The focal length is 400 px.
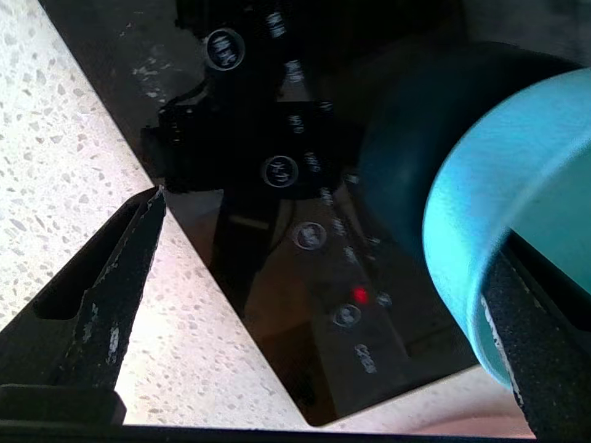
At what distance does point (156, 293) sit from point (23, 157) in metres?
0.073

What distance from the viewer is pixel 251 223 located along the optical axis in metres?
0.156

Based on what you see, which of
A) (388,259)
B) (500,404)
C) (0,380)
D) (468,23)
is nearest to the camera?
(0,380)

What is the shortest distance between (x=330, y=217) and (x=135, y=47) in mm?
91

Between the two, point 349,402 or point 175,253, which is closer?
point 175,253

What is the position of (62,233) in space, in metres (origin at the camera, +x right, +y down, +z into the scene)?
(-0.090, 0.005, 0.150)

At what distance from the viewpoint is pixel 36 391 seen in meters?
0.058

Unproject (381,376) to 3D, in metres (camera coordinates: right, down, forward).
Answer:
(0.045, 0.080, 0.208)

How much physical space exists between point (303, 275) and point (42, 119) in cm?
11.3

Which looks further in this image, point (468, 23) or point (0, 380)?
point (468, 23)

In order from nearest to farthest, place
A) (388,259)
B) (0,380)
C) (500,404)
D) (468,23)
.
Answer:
(0,380)
(468,23)
(388,259)
(500,404)

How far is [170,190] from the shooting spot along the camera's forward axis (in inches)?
5.73

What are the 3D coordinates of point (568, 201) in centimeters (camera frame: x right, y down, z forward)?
(10.5, -0.8, 16.0)

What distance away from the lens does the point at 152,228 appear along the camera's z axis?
4.58 inches

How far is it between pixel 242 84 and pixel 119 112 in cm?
4.2

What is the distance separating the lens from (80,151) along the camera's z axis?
13.7cm

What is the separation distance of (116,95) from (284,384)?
15.3cm

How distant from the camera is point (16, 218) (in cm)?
14.4

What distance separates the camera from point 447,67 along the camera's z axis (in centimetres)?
14.1

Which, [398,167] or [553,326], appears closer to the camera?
[553,326]

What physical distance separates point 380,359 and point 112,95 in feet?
0.547

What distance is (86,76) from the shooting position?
12.4 centimetres

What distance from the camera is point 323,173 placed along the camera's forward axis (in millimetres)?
151
